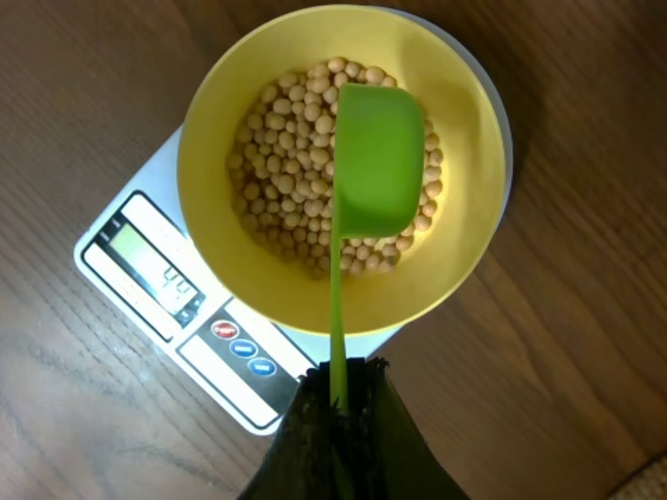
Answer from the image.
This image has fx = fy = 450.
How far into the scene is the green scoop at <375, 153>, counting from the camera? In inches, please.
4.4 inches

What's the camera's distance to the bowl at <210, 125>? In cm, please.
17.4 centimeters

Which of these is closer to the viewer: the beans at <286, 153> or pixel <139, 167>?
The beans at <286, 153>

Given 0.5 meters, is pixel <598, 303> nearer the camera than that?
Yes

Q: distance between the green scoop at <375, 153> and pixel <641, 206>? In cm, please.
20.4 centimeters

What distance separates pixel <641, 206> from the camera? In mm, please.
243 millimeters

